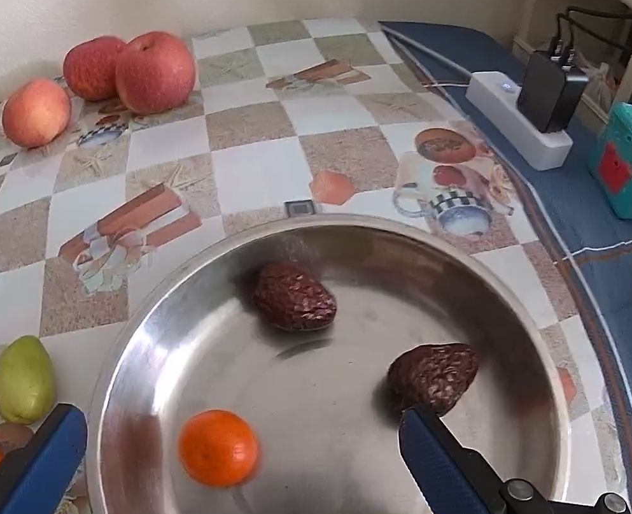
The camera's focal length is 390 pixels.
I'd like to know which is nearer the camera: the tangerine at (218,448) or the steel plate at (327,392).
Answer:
tangerine
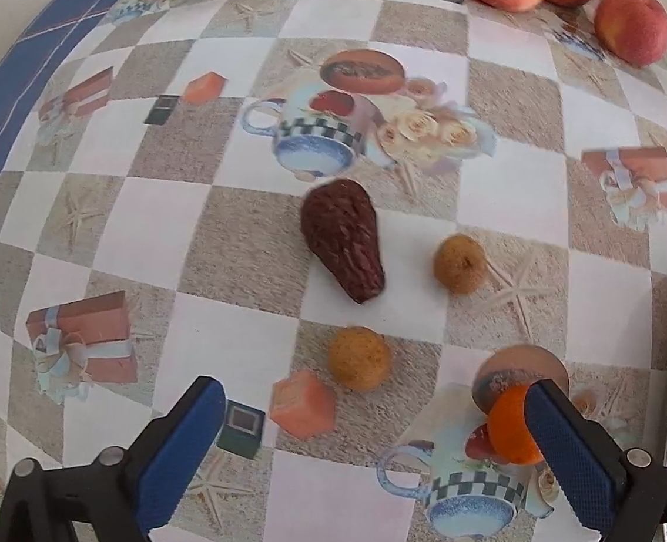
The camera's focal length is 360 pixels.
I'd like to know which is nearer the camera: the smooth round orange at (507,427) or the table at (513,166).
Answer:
smooth round orange
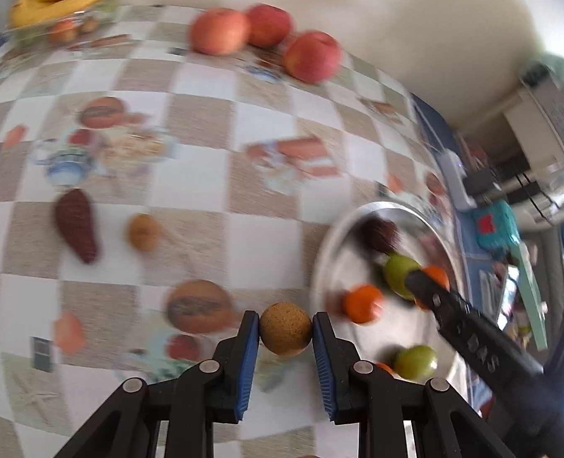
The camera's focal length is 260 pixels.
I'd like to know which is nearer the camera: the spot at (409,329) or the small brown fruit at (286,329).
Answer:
small brown fruit at (286,329)
